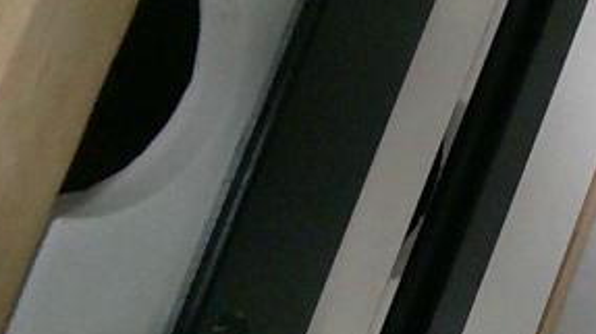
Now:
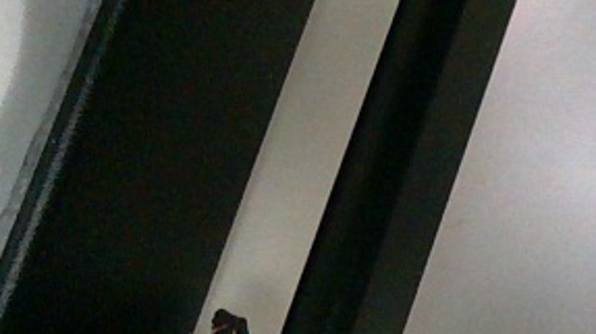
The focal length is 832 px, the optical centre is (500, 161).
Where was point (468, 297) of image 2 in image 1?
out of view
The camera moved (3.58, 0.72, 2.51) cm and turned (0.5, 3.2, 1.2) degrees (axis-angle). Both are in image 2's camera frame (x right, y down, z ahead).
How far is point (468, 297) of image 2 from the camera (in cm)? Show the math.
Match in image 1: out of view, so can't triangulate
Estimated depth ≈ 25.3 cm
